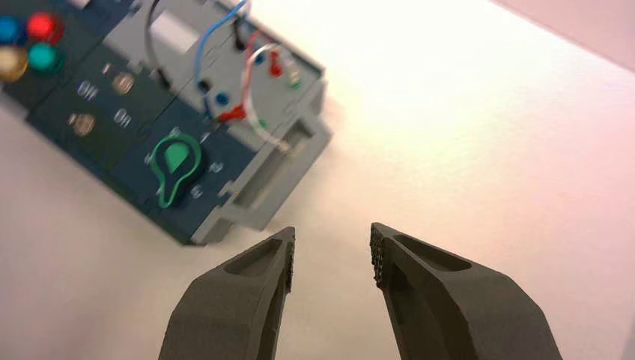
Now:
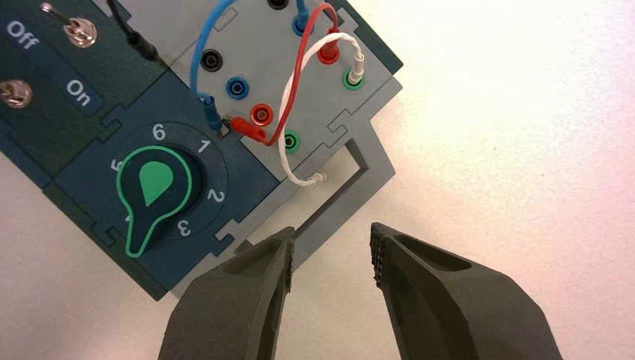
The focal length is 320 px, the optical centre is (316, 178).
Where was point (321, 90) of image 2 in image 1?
[275, 92]
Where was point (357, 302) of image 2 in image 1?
[337, 258]
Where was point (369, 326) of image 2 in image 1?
[351, 276]
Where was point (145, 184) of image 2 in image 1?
[170, 159]
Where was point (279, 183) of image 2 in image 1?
[256, 152]
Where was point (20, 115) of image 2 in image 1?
[84, 139]
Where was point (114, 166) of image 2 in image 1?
[148, 157]
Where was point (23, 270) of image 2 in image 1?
[75, 274]
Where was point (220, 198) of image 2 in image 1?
[220, 167]
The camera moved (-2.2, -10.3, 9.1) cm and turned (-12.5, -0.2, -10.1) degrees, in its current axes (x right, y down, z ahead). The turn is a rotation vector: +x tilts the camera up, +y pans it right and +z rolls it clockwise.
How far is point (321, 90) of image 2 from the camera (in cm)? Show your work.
In image 1: (275, 92)
Lens distortion: small
With the camera's turn undone = (275, 92) rotated by (12.5, 0.2, 10.1) degrees = (296, 5)
Shift in y = 5 - 90 = -85 px
Pixels from centre = 5 - 178 = -173 px
Depth = (focal length * move down - pixels from centre * move ahead) / shift = (320 * (-10.3) - (-173) * 9.1) / (-85) = (-3296 - (-1574.3)) / (-85) = -1721.7 / (-85) = 20.3 cm
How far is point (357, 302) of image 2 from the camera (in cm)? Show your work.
In image 1: (337, 258)
Lens distortion: small
With the camera's turn undone = (337, 258) rotated by (12.5, 0.2, 10.1) degrees = (330, 189)
Shift in y = 189 - 302 = -113 px
Pixels from centre = 189 - 178 = 11 px
Depth = (focal length * move down - pixels from centre * move ahead) / shift = (320 * (-10.3) - 11 * 9.1) / (-113) = (-3296 - 100.1) / (-113) = -3396.1 / (-113) = 30.1 cm
